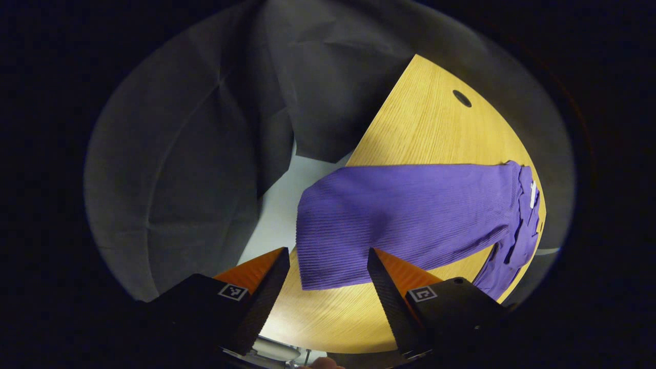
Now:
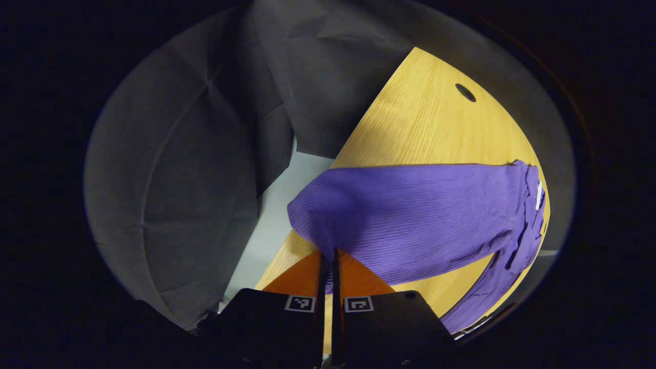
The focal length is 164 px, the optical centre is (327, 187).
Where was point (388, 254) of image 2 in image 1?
[399, 244]
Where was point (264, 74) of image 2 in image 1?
[270, 77]
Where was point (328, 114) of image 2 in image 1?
[330, 118]
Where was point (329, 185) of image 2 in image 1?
[347, 179]
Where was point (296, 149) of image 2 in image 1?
[295, 153]
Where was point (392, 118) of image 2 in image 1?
[398, 121]
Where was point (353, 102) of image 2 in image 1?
[354, 107]
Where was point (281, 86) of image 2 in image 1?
[285, 89]
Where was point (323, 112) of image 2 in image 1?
[325, 116]
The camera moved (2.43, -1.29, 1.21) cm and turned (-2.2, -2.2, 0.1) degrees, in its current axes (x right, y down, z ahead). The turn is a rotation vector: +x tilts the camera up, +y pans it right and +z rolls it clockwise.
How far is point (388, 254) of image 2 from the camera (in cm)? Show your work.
In image 1: (399, 244)
Lens distortion: too large to triangulate
Depth by eye ≈ 14.5 cm
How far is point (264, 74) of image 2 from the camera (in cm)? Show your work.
In image 1: (270, 77)
Lens distortion: too large to triangulate
Depth by eye ≈ 33.6 cm
